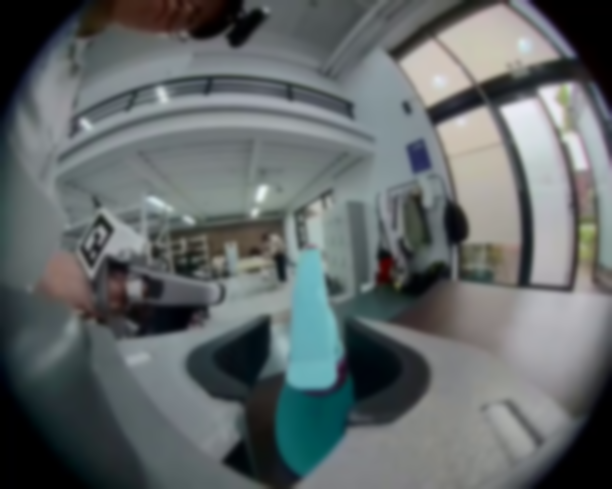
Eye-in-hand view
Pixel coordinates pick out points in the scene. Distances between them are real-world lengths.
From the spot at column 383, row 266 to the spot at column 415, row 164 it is 5.0 feet.
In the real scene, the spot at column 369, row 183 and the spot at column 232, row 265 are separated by 17.4 feet, point to point.
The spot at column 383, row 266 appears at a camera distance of 6.5 feet.
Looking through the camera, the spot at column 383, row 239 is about 7.0 feet away.
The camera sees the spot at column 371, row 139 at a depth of 6.9 feet.
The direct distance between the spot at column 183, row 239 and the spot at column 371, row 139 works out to 20.9 feet.
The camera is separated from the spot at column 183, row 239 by 14.4 feet.
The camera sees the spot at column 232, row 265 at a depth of 17.3 feet.
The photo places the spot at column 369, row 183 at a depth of 7.8 feet.
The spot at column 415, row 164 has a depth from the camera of 5.2 feet.
